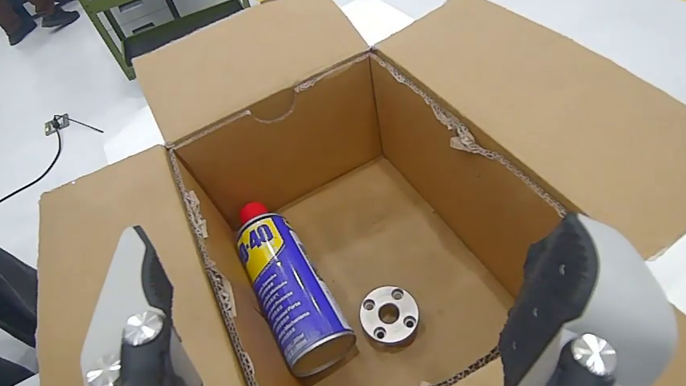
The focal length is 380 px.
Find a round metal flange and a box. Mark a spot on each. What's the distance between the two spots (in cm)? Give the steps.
Round metal flange: pixel (390, 316), depth ≈ 37.7 cm
Box: pixel (415, 161), depth ≈ 43.0 cm
Gap across the image ≈ 16.4 cm
Depth gap = 43.0 − 37.7 = 5.3 cm
Distance = √(gap across the image² + depth gap²) = √(16.4² + 5.3²) = 17.2 cm
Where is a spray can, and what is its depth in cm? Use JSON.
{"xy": [313, 334], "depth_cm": 32.4}
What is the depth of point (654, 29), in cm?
160.7
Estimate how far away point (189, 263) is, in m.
0.275
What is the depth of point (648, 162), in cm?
24.7
